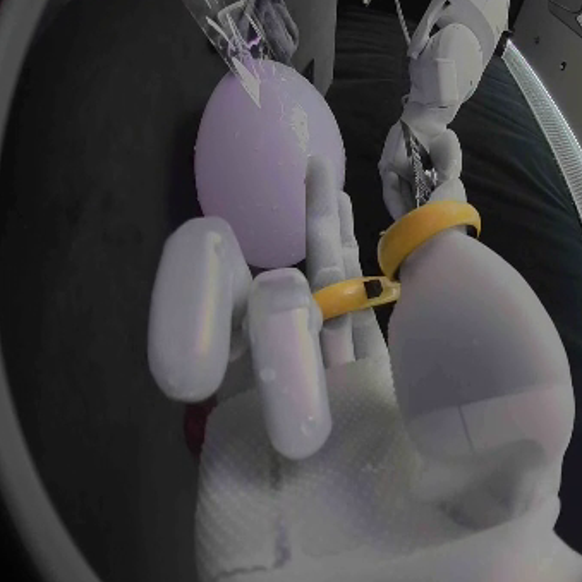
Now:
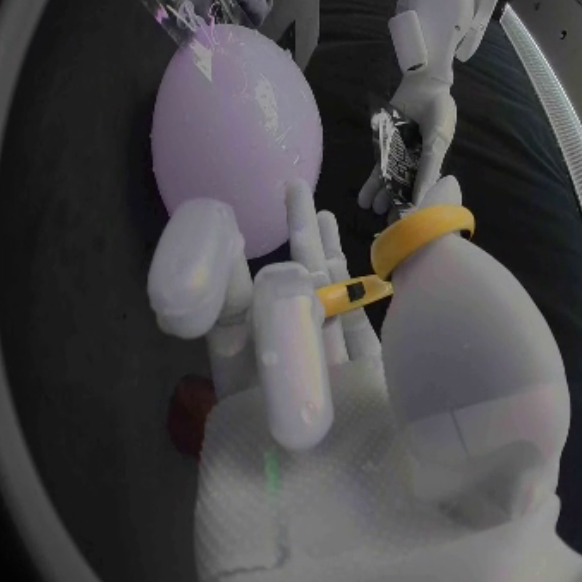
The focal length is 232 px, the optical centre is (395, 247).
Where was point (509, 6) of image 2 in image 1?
[510, 41]
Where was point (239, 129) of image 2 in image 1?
[279, 148]
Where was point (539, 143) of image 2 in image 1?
[544, 173]
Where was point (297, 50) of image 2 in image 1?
[314, 87]
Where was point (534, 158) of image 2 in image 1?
[539, 189]
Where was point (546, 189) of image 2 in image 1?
[552, 218]
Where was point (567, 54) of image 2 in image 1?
[568, 84]
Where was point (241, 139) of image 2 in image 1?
[280, 157]
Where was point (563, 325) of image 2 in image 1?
[573, 351]
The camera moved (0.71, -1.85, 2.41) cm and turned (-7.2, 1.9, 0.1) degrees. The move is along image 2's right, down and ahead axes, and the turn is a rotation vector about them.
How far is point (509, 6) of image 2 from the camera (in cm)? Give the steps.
Same point in image 1: (510, 41)
Lens distortion: too large to triangulate
Depth ≈ 188.9 cm
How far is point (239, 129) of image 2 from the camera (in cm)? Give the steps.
Same point in image 1: (279, 148)
Lens distortion: too large to triangulate
Depth ≈ 12.3 cm
